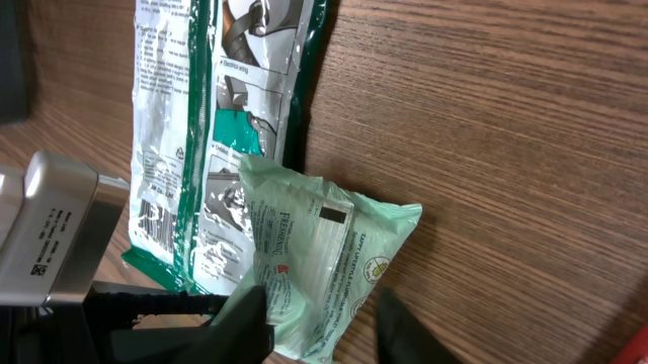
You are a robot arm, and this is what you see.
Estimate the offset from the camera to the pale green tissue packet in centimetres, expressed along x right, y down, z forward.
[0.4, 2.1, 13.2]
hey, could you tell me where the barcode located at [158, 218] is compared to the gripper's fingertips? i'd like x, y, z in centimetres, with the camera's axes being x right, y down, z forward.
[-11.5, -0.8, 13.8]
